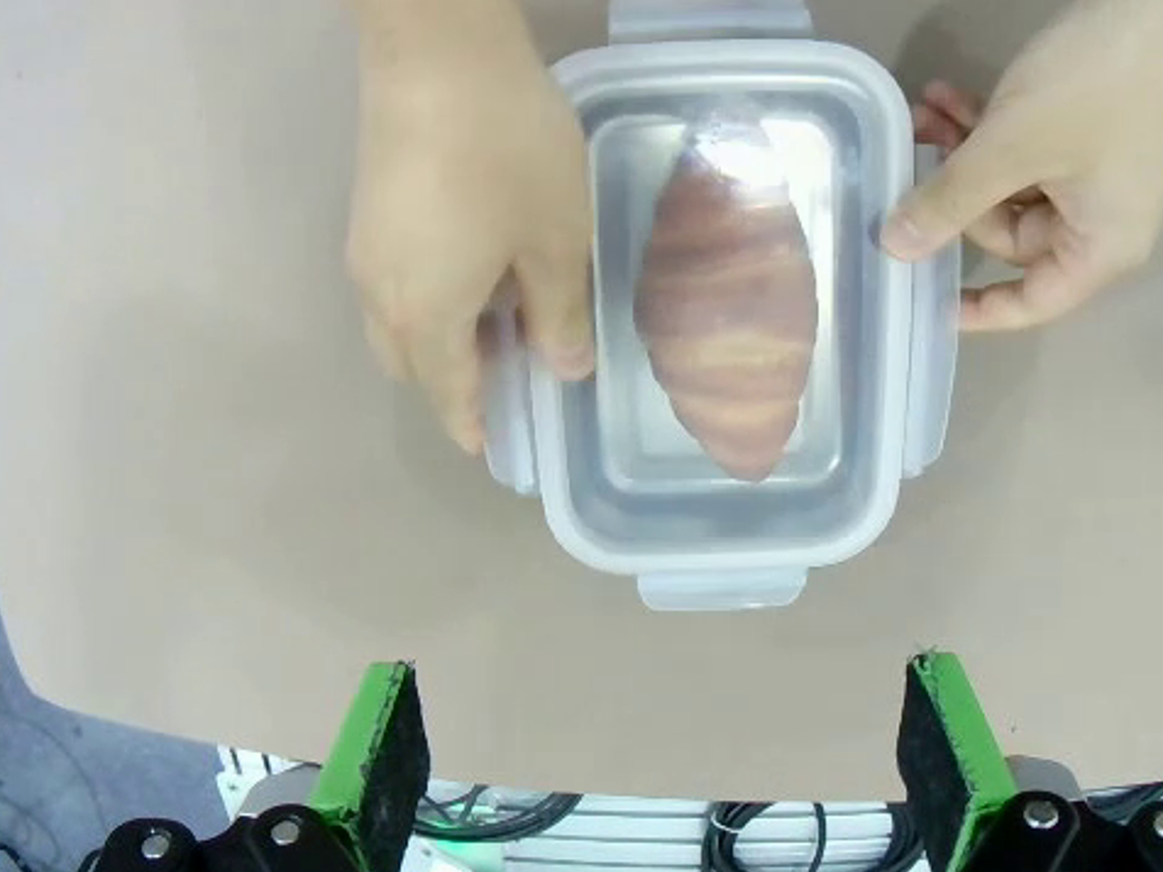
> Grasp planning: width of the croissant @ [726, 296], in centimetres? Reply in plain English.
The span of the croissant @ [726, 296] from edge to edge is 6.8 cm.
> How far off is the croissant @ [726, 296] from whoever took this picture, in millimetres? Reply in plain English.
The camera is separated from the croissant @ [726, 296] by 311 mm.
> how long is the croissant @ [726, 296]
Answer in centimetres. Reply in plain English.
Based on the photo, the length of the croissant @ [726, 296] is estimated at 10.2 cm.
